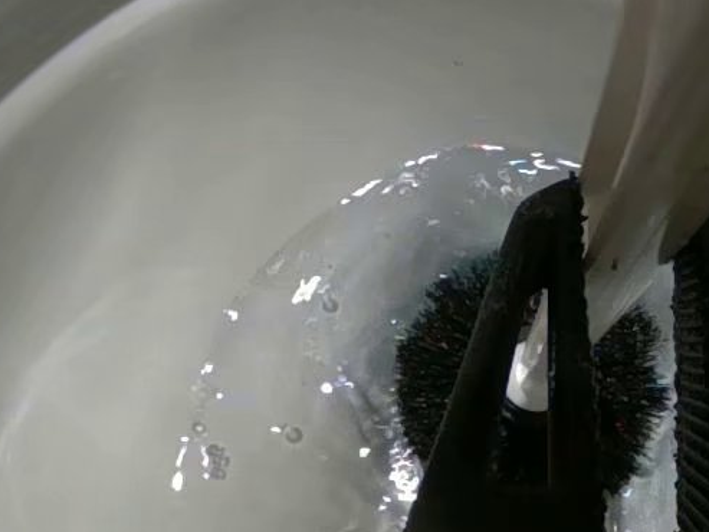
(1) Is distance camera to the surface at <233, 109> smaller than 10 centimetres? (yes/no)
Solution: No
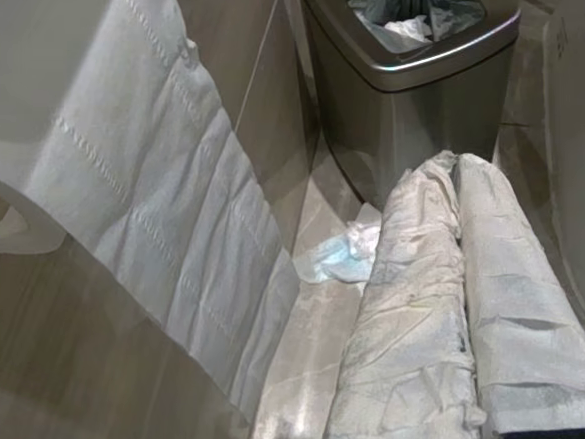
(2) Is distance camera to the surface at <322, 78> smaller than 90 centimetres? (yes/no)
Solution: Yes
